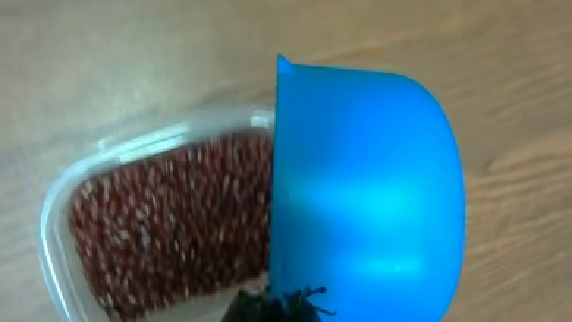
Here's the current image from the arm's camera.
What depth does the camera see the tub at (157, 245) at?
about 29.0 cm
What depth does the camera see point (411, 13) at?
about 38.5 cm
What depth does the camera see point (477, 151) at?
about 39.6 cm
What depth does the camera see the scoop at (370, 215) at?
about 10.6 cm
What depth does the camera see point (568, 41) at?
about 42.9 cm
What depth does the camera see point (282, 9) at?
about 35.5 cm
